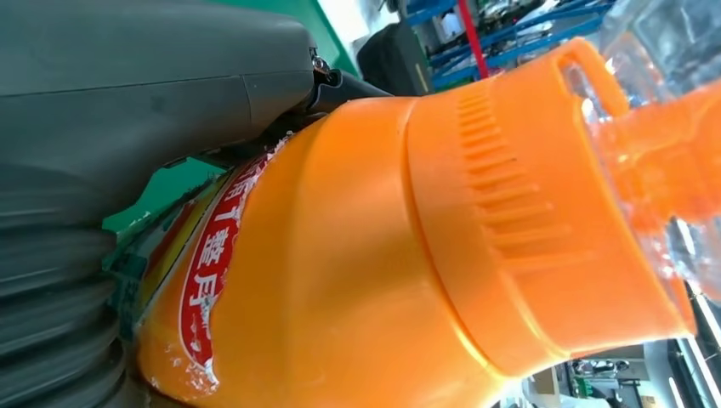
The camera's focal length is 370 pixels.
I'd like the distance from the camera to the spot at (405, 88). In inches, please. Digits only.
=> 31
